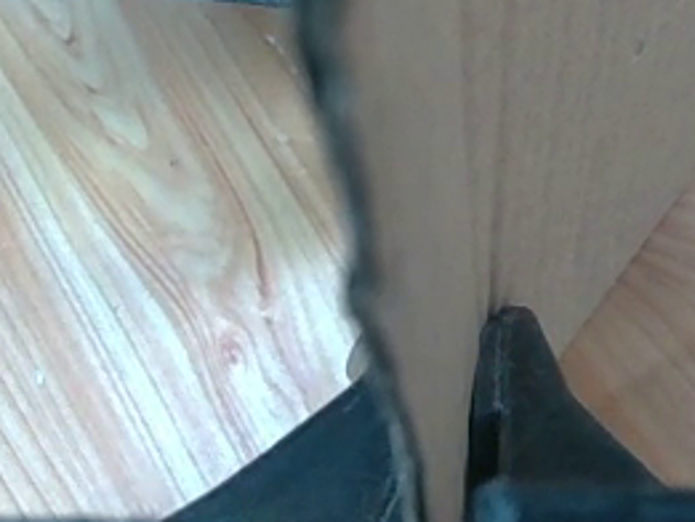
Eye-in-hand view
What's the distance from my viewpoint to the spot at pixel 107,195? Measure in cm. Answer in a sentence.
From the viewpoint of this photo, the spot at pixel 107,195 is 25.9 cm away.

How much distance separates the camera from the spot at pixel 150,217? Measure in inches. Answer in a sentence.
From where the picture was taken, the spot at pixel 150,217 is about 10.0 in away.

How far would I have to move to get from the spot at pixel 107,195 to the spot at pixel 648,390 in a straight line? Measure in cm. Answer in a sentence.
In the real scene, the spot at pixel 107,195 and the spot at pixel 648,390 are separated by 12.4 cm, point to point.

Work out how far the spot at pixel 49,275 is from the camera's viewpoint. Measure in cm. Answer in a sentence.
The spot at pixel 49,275 sits 25.7 cm from the camera.

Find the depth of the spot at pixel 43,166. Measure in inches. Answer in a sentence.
The spot at pixel 43,166 has a depth from the camera of 10.5 in.

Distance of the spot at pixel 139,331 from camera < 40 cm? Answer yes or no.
yes

